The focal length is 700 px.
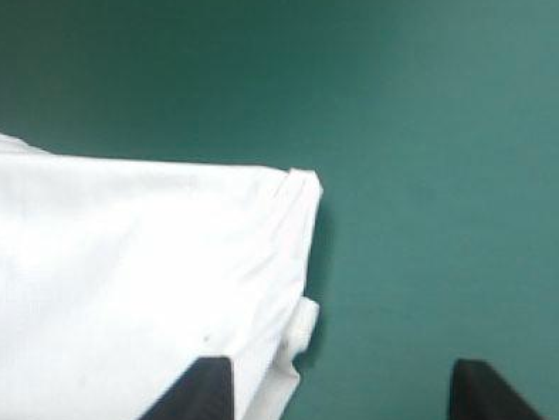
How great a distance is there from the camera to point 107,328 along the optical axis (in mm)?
337

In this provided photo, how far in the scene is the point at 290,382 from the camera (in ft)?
1.095

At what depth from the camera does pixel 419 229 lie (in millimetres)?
347

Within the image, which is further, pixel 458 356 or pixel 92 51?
pixel 92 51

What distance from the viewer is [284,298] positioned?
345 millimetres

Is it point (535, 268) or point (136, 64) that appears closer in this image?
point (535, 268)

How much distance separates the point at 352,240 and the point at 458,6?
14.6cm

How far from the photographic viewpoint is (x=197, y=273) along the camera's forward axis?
1.154 ft

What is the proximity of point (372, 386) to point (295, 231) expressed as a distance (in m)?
0.082

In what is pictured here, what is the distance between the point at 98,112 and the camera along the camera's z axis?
40.5 cm

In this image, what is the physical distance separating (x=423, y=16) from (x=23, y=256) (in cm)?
25.0

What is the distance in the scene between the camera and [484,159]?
0.353m

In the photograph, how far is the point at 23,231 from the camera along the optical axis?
0.381 meters

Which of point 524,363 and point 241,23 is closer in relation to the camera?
point 524,363

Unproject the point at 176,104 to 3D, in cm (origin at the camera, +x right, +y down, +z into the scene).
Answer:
(-5.7, -5.9, 39.8)

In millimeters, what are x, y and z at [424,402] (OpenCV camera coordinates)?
(67, 89, 319)

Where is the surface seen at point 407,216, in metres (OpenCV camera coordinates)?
(0.065, 0.003, 0.351)

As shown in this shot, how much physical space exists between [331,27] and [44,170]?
0.175 metres

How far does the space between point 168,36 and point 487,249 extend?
0.717 feet

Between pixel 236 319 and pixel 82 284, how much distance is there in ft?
0.243

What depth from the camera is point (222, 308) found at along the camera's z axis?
1.143ft
